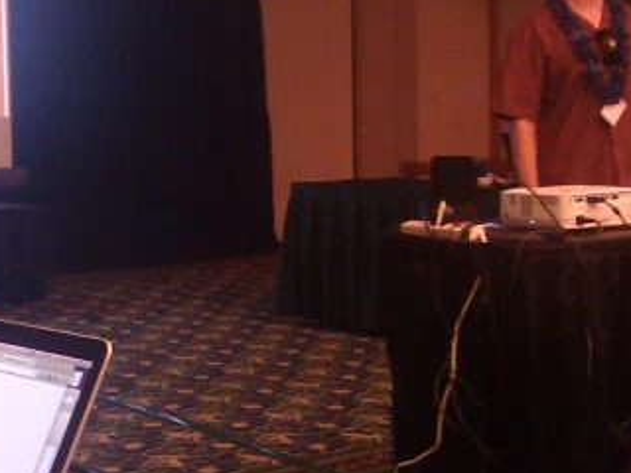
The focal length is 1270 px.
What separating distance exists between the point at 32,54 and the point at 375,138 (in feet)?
8.34

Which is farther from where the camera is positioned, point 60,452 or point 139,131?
point 139,131

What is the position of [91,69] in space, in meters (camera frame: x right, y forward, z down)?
(-1.33, 7.50, -0.99)

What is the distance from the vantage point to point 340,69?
28.7 feet

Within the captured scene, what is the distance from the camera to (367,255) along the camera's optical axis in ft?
17.6

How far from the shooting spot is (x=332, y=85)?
8.72 m

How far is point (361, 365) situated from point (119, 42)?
3.54 m

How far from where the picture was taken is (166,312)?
19.9 feet

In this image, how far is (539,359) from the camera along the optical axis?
7.66 ft

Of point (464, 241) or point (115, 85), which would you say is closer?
point (464, 241)

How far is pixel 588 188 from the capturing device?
2.46 m

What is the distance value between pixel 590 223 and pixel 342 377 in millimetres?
2227

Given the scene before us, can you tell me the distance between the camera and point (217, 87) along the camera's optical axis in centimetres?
803

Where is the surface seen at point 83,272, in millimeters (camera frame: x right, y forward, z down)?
(-1372, 7589, 213)

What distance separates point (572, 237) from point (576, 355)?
22cm

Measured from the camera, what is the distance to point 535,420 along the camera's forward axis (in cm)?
235

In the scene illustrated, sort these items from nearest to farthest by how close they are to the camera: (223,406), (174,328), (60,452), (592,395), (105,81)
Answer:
1. (60,452)
2. (592,395)
3. (223,406)
4. (174,328)
5. (105,81)

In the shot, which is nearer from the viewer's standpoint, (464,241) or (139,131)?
(464,241)

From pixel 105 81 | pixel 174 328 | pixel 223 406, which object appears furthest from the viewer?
pixel 105 81

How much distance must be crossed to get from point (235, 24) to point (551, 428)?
603 centimetres

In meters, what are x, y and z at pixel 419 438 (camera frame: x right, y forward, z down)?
(0.21, 2.57, 0.40)

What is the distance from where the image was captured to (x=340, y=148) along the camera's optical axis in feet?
28.8

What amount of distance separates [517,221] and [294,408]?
174cm
